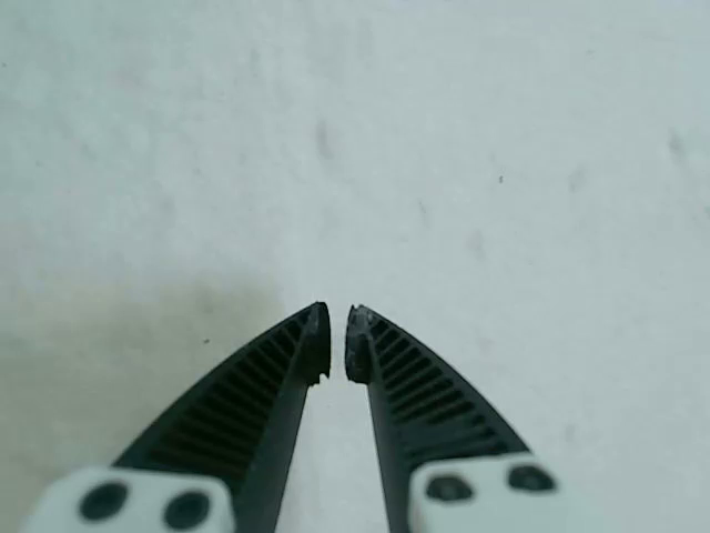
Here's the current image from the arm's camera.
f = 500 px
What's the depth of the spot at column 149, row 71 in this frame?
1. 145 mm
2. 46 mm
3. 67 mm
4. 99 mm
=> 1
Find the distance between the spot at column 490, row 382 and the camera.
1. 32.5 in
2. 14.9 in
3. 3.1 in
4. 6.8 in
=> 4
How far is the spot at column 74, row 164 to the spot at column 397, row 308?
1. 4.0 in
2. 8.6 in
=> 1
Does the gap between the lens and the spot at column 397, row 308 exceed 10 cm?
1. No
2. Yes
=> 2
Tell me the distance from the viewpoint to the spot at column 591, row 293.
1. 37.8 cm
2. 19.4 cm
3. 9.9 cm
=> 2
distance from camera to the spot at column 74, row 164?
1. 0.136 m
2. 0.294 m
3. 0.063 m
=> 1
